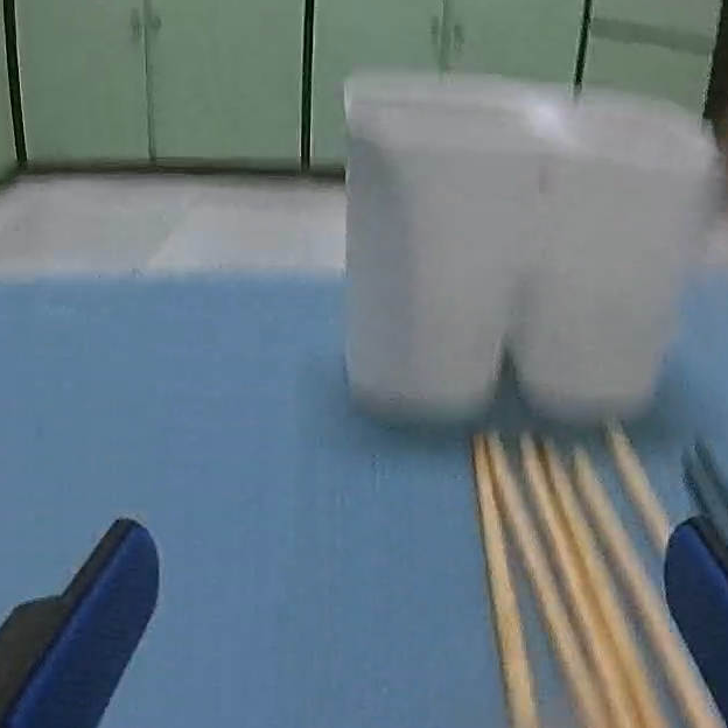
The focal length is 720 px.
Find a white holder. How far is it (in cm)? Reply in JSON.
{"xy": [513, 253], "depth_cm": 26.4}
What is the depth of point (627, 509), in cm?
25.5
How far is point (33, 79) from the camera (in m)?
1.844
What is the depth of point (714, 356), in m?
0.356
